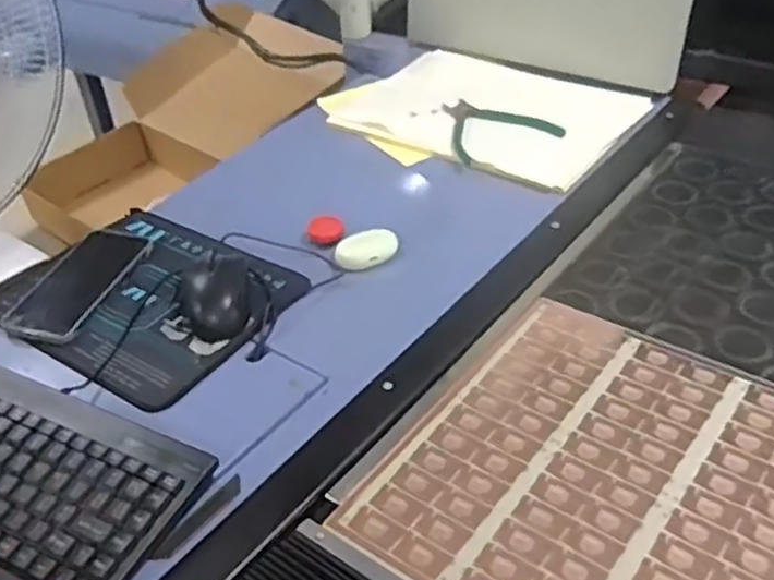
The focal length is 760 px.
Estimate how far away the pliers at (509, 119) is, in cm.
88.1
